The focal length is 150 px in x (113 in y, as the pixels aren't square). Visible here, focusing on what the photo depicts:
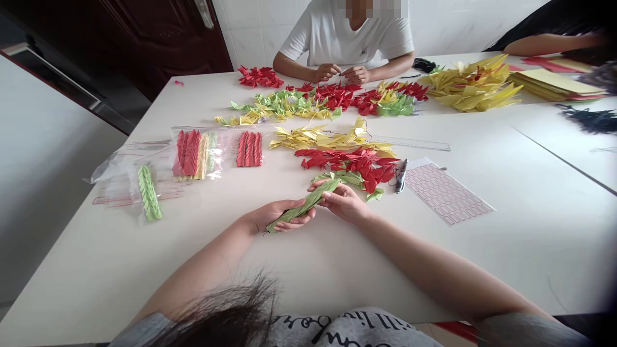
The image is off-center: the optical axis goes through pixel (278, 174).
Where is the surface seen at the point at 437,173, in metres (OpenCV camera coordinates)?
(0.404, -0.002, 0.388)

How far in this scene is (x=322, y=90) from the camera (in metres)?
0.603

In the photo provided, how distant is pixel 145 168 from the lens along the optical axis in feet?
1.313

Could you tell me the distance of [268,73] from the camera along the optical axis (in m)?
0.738

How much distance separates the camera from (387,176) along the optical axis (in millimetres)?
368

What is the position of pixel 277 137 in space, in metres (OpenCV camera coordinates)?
(-0.007, -0.150, 0.470)

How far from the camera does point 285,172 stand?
405 mm

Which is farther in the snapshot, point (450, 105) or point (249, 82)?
point (249, 82)

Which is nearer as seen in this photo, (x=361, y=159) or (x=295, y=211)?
(x=295, y=211)

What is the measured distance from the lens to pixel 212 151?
0.430m

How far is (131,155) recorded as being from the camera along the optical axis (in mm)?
453

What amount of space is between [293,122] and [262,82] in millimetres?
373

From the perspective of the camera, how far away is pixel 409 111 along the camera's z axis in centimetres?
51.8

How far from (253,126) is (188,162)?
0.262m

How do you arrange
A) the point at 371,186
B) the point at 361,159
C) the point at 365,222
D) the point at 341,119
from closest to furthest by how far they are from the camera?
the point at 365,222, the point at 371,186, the point at 361,159, the point at 341,119

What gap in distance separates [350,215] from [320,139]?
0.929 ft

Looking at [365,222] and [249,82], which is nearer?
[365,222]

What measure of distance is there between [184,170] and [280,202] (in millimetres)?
269

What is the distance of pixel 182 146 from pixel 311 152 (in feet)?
1.125

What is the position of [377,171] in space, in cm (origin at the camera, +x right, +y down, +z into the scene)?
(22.3, -0.8, 34.8)

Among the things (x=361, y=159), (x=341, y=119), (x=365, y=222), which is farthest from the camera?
(x=341, y=119)

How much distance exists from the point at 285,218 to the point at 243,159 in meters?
0.249

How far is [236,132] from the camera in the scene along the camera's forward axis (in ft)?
1.651
